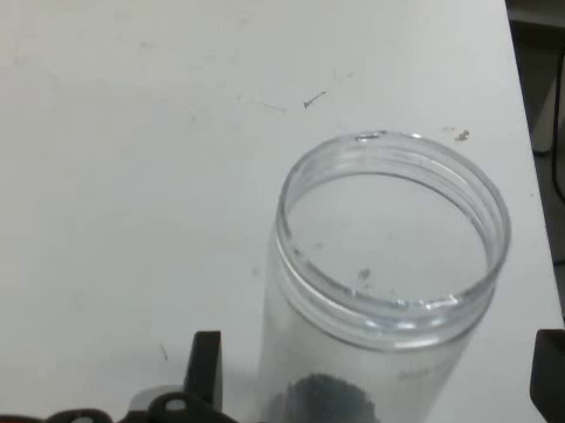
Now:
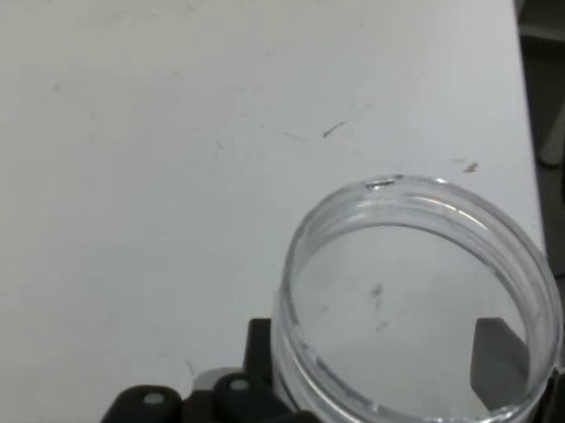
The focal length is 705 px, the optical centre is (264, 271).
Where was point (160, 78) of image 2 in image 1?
[128, 51]
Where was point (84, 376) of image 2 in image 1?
[45, 366]
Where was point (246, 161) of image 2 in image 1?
[221, 134]
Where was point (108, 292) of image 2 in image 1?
[71, 275]
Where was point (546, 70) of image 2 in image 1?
[532, 59]
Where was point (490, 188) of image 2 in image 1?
[484, 156]
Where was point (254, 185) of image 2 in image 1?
[230, 158]
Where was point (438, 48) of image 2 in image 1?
[422, 14]
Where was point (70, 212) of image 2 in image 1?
[30, 190]
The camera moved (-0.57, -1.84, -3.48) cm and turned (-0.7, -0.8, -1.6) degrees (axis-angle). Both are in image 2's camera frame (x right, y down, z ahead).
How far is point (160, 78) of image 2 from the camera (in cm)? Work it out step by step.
Match in image 1: (128, 51)
Lens distortion: small
With the camera's turn undone = (128, 51) rotated by (0.7, 0.8, 1.6) degrees = (144, 38)
Disparity in y = 38 − 78 = -40 px
Pixels from centre = 38 − 271 = -233 px
Depth = (focal length × move down − pixels from centre × move ahead) / disparity = (705 × (-1.84) − (-233) × (-3.48)) / (-40) = (-1297.2 − 810.84) / (-40) = -2108.04 / (-40) = 52.7 cm
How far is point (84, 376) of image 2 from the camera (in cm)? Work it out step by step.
Match in image 1: (45, 366)
Lens distortion: small
With the camera's turn undone = (45, 366) rotated by (0.7, 0.8, 1.6) degrees = (54, 351)
Disparity in x = 54 − 84 = -30 px
Pixels from centre = 54 − 264 = -210 px
Depth = (focal length × move right − pixels from centre × move ahead) / disparity = (705 × (-0.57) − (-210) × (-3.48)) / (-30) = (-401.85 − 730.8) / (-30) = -1132.65 / (-30) = 37.8 cm
